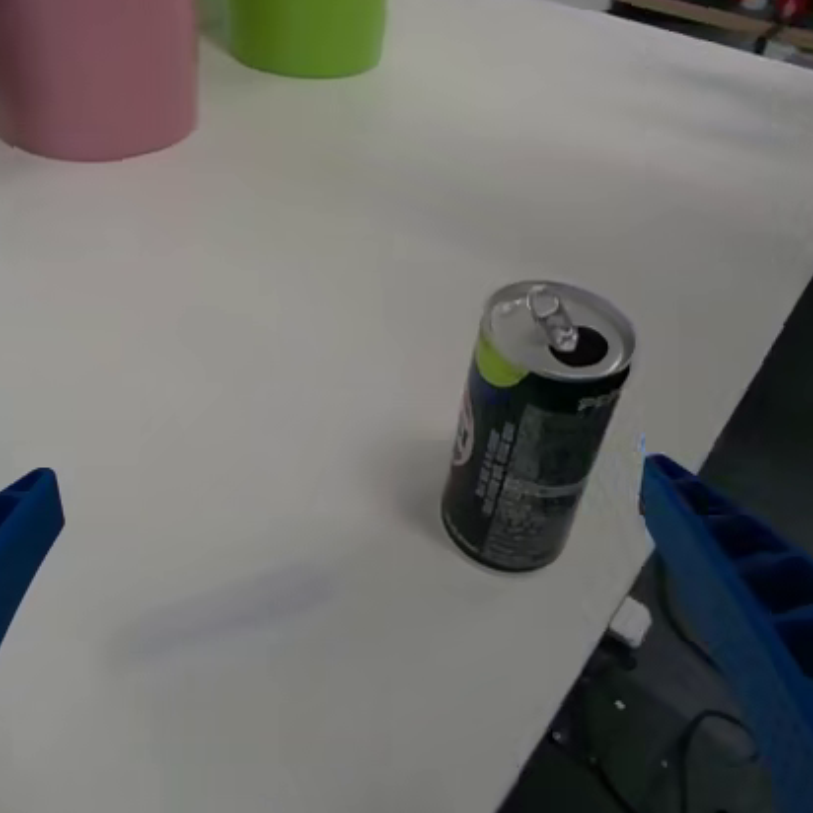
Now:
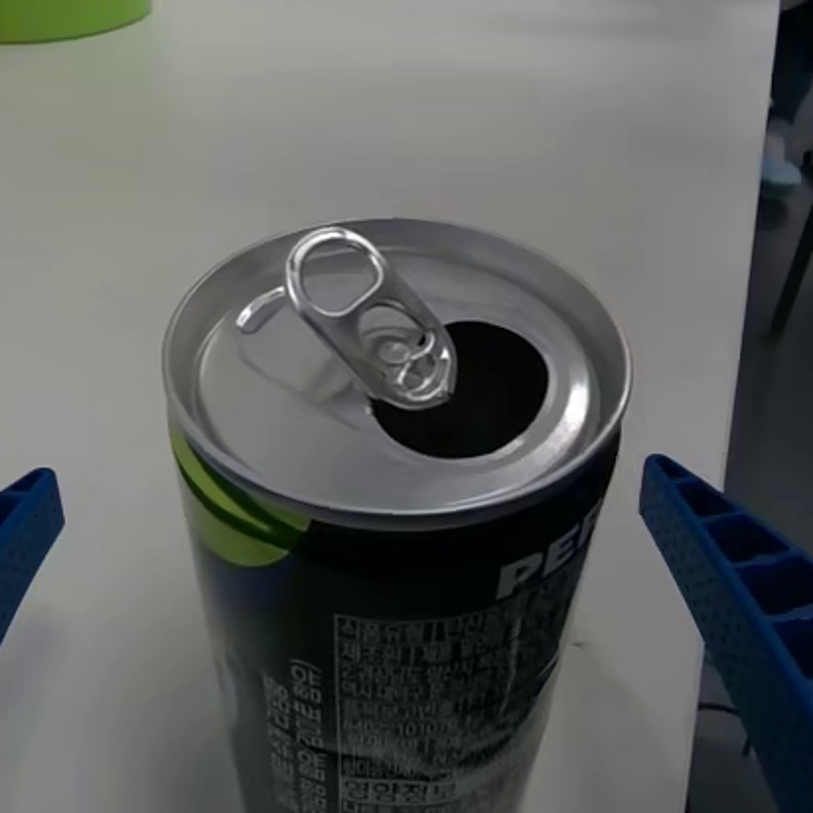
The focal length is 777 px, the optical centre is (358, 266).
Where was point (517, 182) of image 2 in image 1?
[633, 251]
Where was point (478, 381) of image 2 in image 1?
[584, 346]
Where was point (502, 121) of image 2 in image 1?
[632, 202]
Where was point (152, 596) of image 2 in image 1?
[399, 433]
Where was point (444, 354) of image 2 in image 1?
[574, 336]
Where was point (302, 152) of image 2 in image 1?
[488, 202]
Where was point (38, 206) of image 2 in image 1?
[317, 209]
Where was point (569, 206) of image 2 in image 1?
[664, 274]
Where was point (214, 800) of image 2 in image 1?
[429, 514]
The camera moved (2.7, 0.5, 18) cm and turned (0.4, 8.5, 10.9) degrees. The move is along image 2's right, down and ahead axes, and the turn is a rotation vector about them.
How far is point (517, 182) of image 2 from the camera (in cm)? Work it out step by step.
Match in image 1: (633, 251)
Lens distortion: small
Without the rotation = (633, 251) rotated by (-0.4, -8.5, -10.9) degrees = (503, 218)
Parallax in y = 218 - 182 = 36 px
Pixels from centre = 218 - 266 = -48 px
Depth = (focal length · move down - pixels from centre · move ahead) / parallax = (777 · 0.5 - (-48) · 18) / 36 = (388.5 - (-864)) / 36 = 1252.5 / 36 = 34.8 cm
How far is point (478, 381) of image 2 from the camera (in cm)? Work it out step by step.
Match in image 1: (584, 346)
Lens distortion: small
Without the rotation = (584, 346) rotated by (-0.4, -8.5, -10.9) degrees = (475, 317)
Parallax in y = 317 - 381 = -64 px
Pixels from centre = 317 - 266 = 51 px
Depth = (focal length · move down - pixels from centre · move ahead) / parallax = (777 · 0.5 - 51 · 18) / (-64) = (388.5 - 918) / (-64) = -529.5 / (-64) = 8.3 cm
